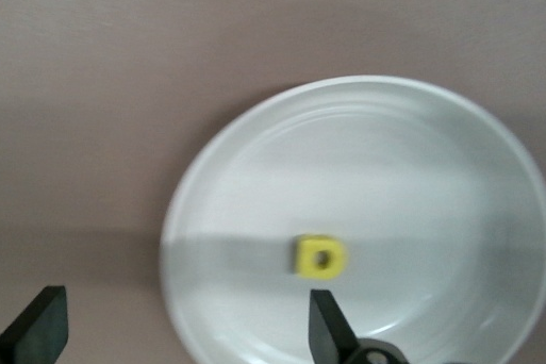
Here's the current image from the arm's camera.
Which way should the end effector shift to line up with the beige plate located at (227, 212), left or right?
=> Right.
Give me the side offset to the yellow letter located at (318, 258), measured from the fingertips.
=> Right 6.8 cm.
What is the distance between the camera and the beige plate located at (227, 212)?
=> 22.8 cm.
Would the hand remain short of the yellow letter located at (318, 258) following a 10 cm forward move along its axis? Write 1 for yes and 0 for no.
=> 0
